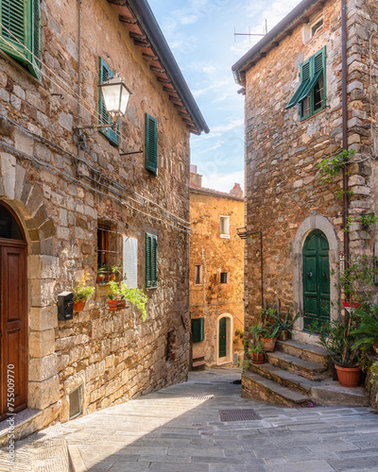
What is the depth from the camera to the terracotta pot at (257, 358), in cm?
718.0
